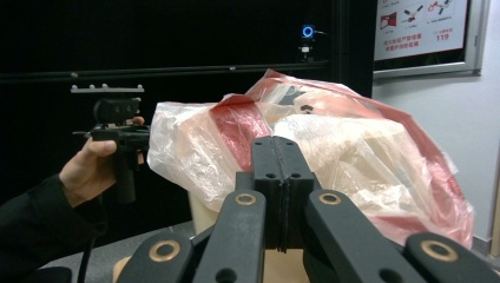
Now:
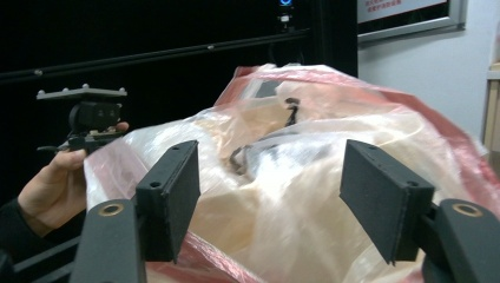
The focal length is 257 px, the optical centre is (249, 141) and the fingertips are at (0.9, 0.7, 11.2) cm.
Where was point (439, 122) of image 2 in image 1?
[424, 142]
